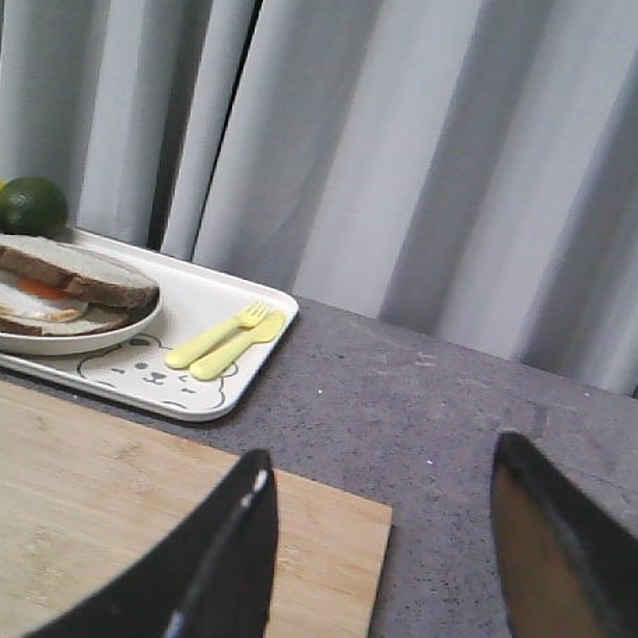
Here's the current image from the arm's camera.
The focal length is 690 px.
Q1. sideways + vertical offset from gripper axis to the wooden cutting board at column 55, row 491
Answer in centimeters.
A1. Move 18.6cm to the left and 16.6cm down.

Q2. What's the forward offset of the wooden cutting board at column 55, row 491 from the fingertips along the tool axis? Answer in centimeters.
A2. The wooden cutting board at column 55, row 491: 23.2cm.

